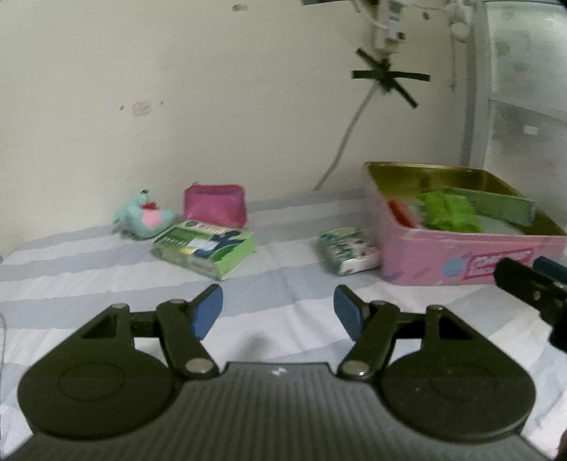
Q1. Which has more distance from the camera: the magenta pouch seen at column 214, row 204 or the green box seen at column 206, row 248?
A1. magenta pouch

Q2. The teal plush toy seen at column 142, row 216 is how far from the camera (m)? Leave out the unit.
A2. 0.365

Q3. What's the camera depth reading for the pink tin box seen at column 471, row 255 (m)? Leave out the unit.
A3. 0.225

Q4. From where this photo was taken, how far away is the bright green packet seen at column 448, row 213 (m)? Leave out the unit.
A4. 0.283

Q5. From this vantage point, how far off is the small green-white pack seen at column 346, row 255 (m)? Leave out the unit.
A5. 0.285

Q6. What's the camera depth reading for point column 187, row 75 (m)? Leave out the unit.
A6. 0.377

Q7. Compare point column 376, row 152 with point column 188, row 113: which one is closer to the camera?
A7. point column 188, row 113

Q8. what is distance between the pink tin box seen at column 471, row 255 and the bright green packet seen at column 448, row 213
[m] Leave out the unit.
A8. 0.076

